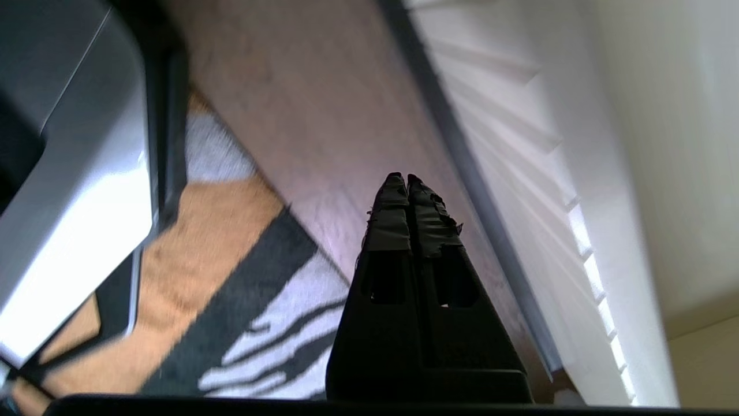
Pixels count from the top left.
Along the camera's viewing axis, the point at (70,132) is 25.0 cm out.
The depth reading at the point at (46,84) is 23.5 cm.
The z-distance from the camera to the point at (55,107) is 24.2 cm.
